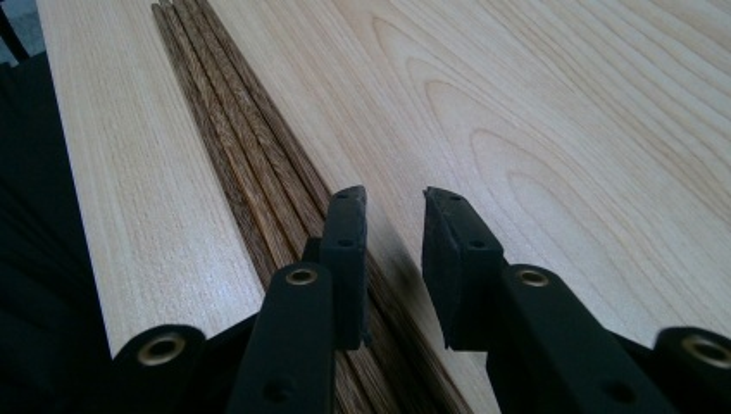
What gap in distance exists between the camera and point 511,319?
63 mm

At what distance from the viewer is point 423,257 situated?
107 millimetres

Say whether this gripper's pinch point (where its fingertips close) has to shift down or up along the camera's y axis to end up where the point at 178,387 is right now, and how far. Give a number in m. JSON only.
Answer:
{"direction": "down", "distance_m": 0.019}

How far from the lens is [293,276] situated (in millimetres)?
72

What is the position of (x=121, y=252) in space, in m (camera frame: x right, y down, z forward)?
(-0.082, 0.015, 0.125)

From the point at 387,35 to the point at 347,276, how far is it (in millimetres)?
129

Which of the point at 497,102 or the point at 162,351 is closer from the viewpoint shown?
the point at 162,351

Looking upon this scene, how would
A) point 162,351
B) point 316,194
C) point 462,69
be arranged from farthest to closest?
point 462,69 → point 316,194 → point 162,351

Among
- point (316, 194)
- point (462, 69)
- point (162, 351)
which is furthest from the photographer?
point (462, 69)

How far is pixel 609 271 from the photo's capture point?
113 mm

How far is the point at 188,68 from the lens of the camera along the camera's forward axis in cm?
16.2

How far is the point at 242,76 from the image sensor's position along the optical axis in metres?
0.158

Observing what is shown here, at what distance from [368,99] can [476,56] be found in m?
0.051

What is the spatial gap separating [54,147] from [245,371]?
0.514 feet

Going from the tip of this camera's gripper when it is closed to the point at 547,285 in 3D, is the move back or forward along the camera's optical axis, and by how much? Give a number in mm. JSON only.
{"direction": "back", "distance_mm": 45}

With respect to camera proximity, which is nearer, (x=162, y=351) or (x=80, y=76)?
(x=162, y=351)

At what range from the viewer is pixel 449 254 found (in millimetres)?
78

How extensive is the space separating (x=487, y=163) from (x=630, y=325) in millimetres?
65

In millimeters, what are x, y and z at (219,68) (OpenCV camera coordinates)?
(-63, -60, 162)

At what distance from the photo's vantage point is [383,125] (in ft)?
0.470

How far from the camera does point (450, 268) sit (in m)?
0.077

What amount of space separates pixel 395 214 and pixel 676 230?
89 millimetres

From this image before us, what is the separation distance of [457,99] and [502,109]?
0.057ft

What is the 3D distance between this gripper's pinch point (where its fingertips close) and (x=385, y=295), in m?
0.021

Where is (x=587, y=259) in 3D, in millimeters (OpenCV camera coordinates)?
(69, 16, 115)

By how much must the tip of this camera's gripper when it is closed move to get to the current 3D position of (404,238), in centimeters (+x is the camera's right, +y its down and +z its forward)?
(0.4, 0.4, 0.9)
